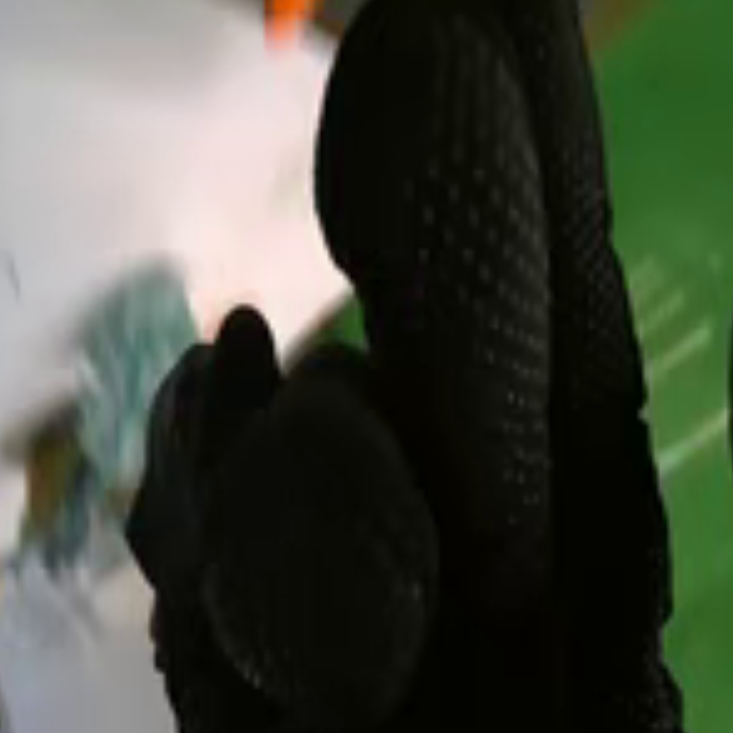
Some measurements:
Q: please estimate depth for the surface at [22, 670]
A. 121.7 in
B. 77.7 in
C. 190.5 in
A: A.
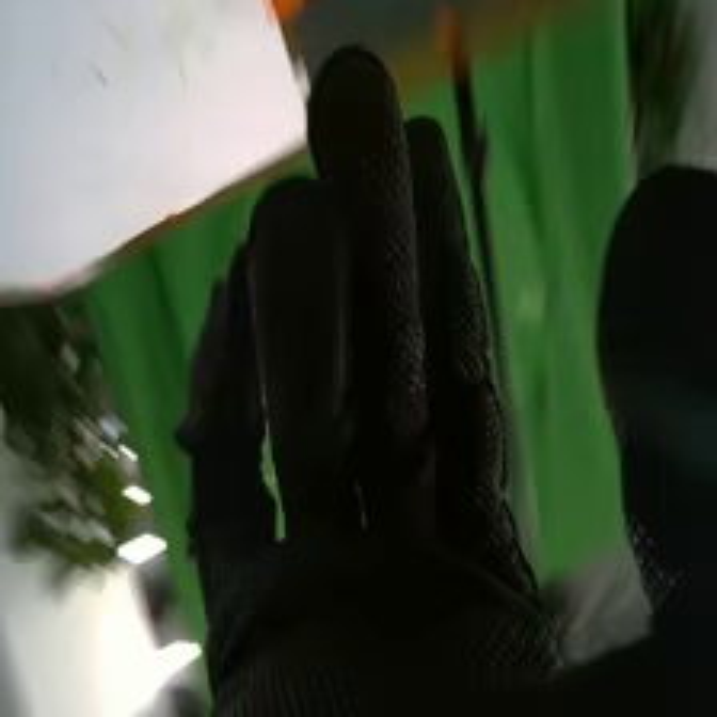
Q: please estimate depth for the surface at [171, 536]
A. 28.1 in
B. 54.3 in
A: B.
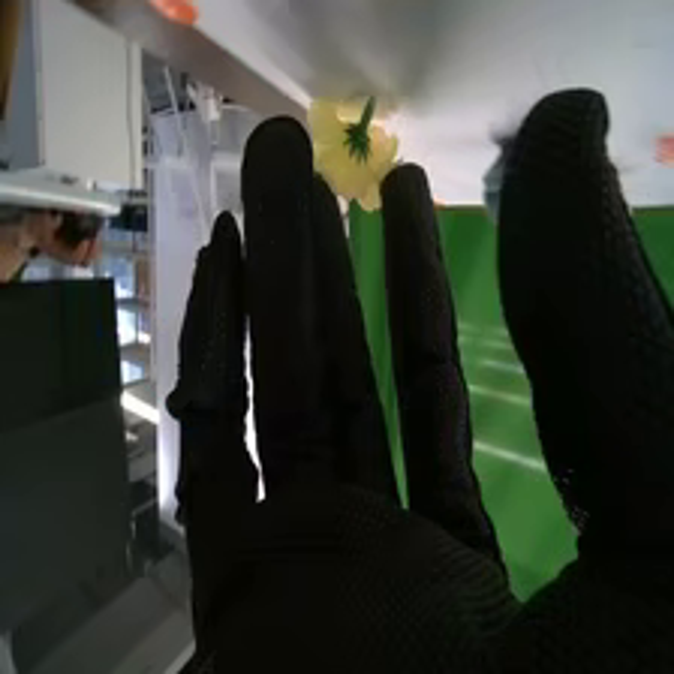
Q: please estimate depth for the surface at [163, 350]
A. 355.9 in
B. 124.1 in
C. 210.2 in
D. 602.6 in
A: B.
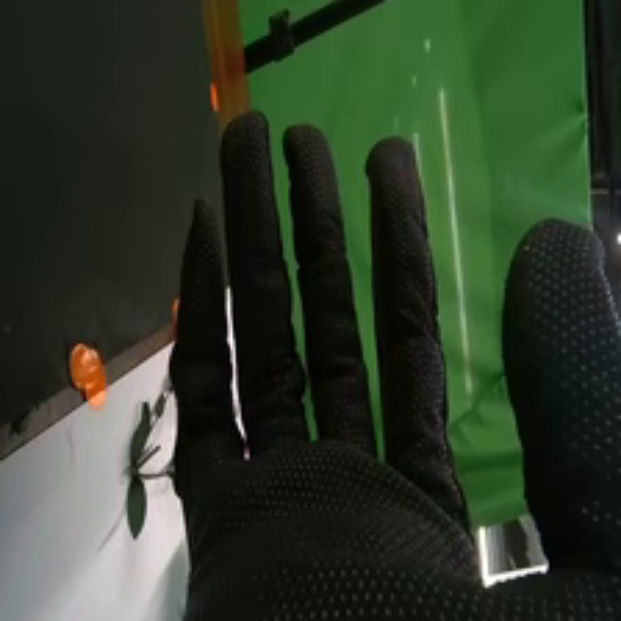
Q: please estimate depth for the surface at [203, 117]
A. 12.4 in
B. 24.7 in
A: A.
